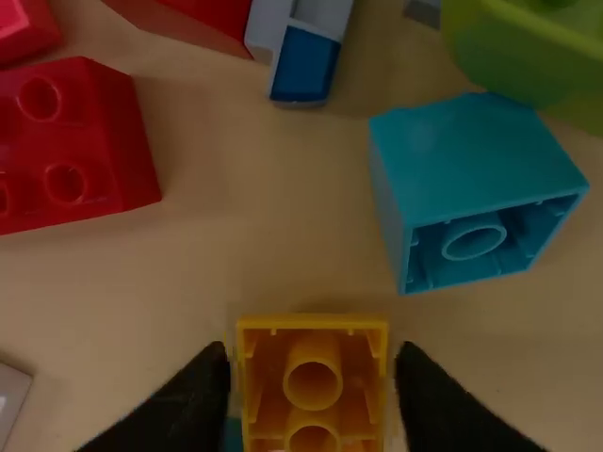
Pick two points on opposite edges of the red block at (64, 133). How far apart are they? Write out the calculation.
Actual span ~ 3.3 cm
Opposite edges: (51, 61), (81, 220)
Span in the image = sqrt((81 - 51)**2 + (220 - 61)**2) = 162 px
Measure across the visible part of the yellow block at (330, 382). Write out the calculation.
Actual span ~ 3.4 cm
Opposite edges: (236, 382), (385, 382)
Span in the image = 385 - 236 = 149 px
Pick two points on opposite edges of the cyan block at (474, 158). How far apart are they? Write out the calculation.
Actual span ~ 4.3 cm
Opposite edges: (461, 95), (499, 276)
Span in the image = sqrt((499 - 461)**2 + (276 - 95)**2) = 185 px
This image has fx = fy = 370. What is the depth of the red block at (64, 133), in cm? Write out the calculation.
Distance = focal length * actual span / span in the image = 370 * 3.3 / 162 = 7.5 cm
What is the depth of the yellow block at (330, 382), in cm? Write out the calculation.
Distance = focal length * actual span / span in the image = 370 * 3.4 / 149 = 8.4 cm
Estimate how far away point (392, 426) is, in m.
0.110
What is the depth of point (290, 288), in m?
0.101
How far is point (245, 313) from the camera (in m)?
0.103
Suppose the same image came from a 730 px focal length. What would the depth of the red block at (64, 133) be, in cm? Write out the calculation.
Distance = focal length * actual span / span in the image = 730 * 3.3 / 162 = 14.9 cm
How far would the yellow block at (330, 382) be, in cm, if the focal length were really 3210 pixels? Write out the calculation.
Distance = focal length * actual span / span in the image = 3210 * 3.4 / 149 = 73.2 cm
